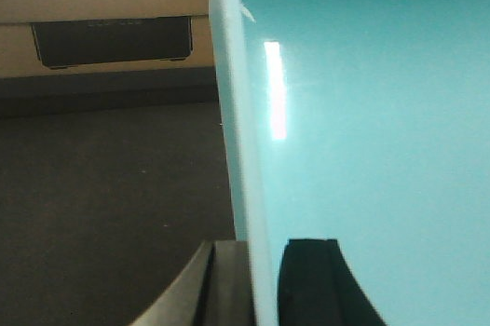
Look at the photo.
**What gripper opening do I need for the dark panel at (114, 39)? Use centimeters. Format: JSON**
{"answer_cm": 6.9}

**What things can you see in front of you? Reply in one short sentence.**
I can see a large light-blue smooth object, dark gripper fingers, a dark surface, and a tan strip with a black rectangle on it.

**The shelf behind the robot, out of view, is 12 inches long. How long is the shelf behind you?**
12 inches

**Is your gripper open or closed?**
It looks nearly closed.

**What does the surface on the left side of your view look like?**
Dark, plain and flat.

